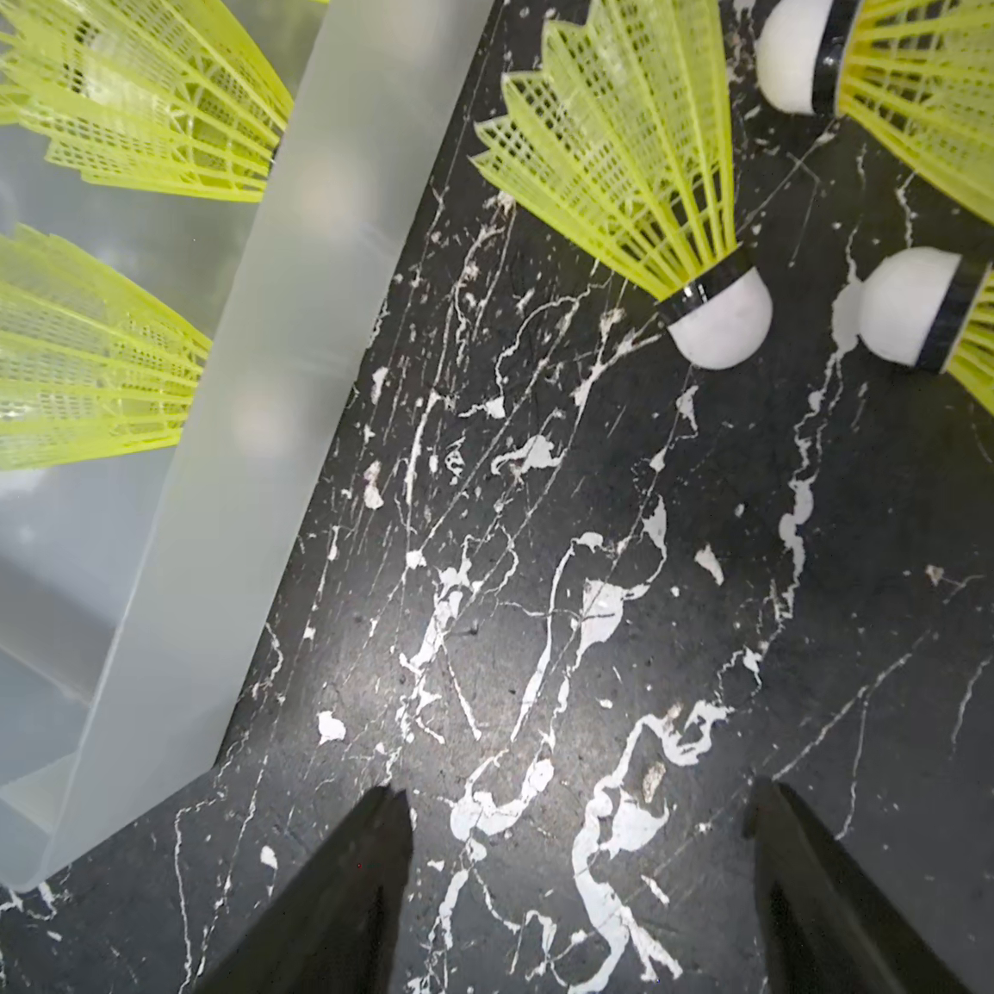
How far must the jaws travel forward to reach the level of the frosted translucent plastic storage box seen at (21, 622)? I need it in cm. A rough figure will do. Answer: 10cm in the pointing direction.
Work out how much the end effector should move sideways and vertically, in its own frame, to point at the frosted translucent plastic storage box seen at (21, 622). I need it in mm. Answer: It's 206mm left and 49mm down.
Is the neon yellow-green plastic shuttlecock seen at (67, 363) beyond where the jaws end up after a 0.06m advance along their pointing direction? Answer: Yes.
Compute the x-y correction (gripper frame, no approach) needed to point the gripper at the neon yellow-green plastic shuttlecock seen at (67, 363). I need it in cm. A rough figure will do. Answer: It's 13cm left and 5cm up in the gripper's frame.
